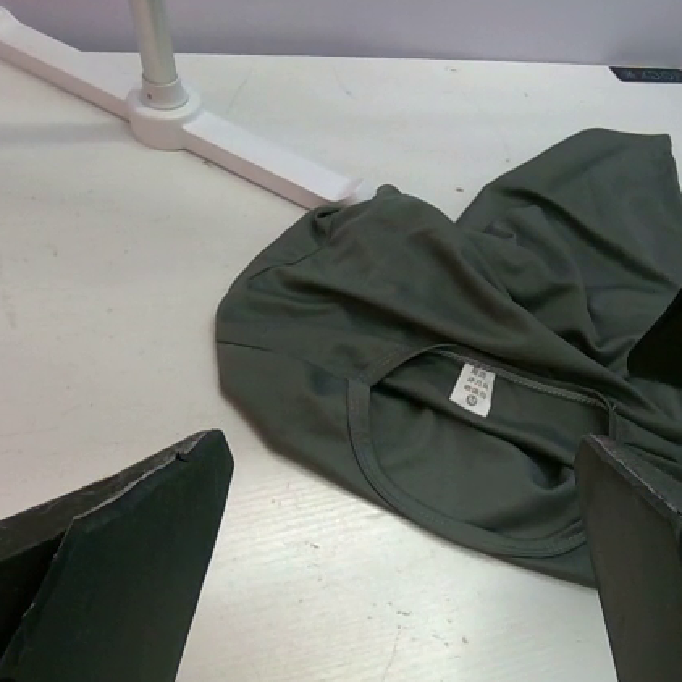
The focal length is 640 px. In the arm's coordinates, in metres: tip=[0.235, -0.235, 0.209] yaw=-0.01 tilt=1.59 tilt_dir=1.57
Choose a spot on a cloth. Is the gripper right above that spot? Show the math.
Cloth: at (367, 325)
Where the gripper would land: (318, 674)
Gap right in the image ≈ 0.005 m
Gap up in the image ≈ 0.203 m
Image right, in the arm's axes = (cos(yaw), sin(yaw)) = (cos(-0.01), sin(-0.01)) = (1.000, -0.010)
Image up, in the arm's axes = (-sin(yaw), cos(yaw)) = (0.010, 1.000)
Move = gap right * image right + gap up * image up = 0.005 * (1.000, -0.010) + 0.203 * (0.010, 1.000) = (0.007, 0.203) m
New position = tip + move = (0.235, -0.235) + (0.007, 0.203) = (0.242, -0.032) m
Distance to move = sqrt(0.007^2 + 0.203^2) = 0.203 m
Lined up (within 0.02 m)? 0.203 >= 0.02, so no
